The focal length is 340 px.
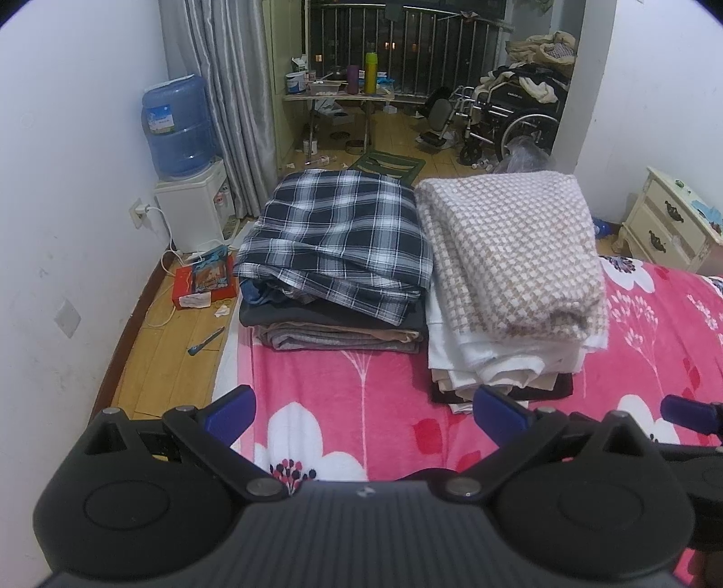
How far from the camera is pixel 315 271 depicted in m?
0.38

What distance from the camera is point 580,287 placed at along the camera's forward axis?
0.965ft

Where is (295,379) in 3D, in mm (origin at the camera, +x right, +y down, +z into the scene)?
(-92, 90, 438)

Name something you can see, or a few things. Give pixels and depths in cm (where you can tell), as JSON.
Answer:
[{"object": "blue water jug", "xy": [179, 127]}, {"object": "beige checked knit", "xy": [515, 253], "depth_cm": 33.2}, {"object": "cream nightstand", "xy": [674, 226]}, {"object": "wheelchair", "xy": [510, 121]}, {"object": "dark plaid shirt", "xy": [333, 229]}, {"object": "pink floral blanket", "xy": [389, 388], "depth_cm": 44.1}]

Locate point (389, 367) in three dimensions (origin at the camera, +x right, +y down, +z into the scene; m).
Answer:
(0.035, 0.076, 0.455)

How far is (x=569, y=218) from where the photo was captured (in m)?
0.33

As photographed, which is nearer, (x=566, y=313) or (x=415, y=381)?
(x=566, y=313)

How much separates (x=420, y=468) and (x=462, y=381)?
0.415 ft

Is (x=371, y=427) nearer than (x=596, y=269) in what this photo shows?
No

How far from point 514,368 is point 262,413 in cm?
31.5

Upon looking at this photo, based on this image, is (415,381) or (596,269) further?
(415,381)

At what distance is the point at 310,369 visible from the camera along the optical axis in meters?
0.45

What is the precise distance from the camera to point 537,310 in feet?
0.99

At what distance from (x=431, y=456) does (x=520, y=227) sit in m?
0.30

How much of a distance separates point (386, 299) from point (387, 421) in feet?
0.52

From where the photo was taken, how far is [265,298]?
40.8 centimetres

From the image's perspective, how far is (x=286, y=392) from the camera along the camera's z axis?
429mm

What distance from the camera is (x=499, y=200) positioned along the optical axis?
0.38m
